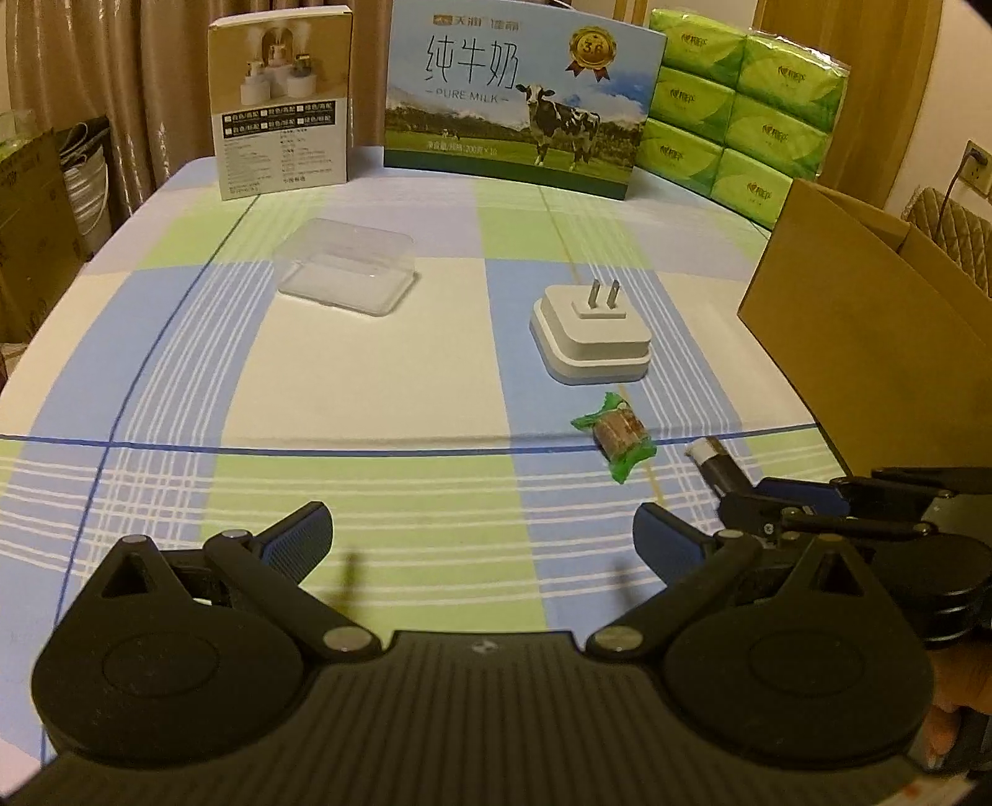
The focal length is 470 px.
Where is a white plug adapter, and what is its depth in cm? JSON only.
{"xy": [593, 332], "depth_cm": 24.3}
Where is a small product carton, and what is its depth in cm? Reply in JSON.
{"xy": [283, 103], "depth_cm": 32.4}
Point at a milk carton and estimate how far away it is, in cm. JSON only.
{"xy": [521, 100], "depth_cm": 38.7}
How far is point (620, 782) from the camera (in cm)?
3.5
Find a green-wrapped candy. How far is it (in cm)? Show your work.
Pixel: (614, 438)
Endpoints: (599, 411), (637, 464)
Size in pixels = sqrt((637 - 599)^2 + (464 - 411)^2) = 65 px
Physical size: about 3.3 cm
Depth = focal length * physical size / size in pixels = 470 * 3.3 / 65 = 23.9 cm
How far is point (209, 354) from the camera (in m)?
0.235
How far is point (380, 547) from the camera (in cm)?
17.6
